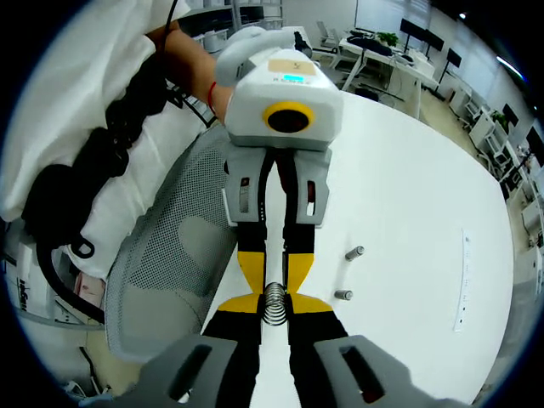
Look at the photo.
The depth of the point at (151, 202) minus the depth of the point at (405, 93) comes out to -149.1 cm.
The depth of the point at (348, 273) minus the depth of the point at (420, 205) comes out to -4.8 cm.
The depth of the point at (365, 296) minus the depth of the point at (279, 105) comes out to 19.1 cm.
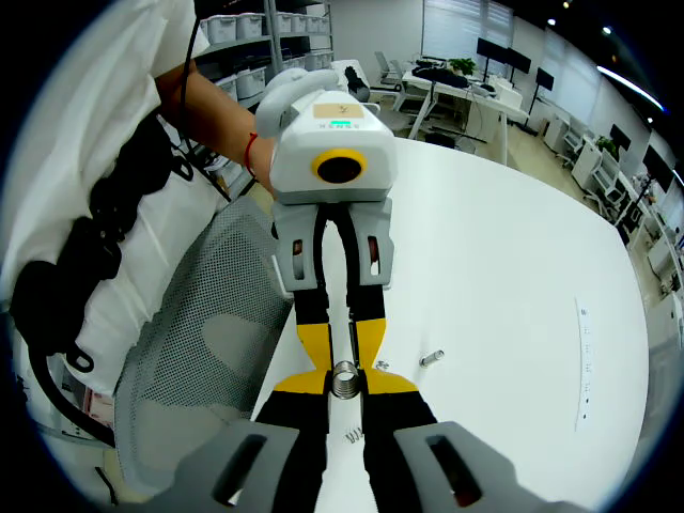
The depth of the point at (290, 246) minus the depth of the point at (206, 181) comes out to -9.2 cm.
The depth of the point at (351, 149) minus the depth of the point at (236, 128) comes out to -8.4 cm.
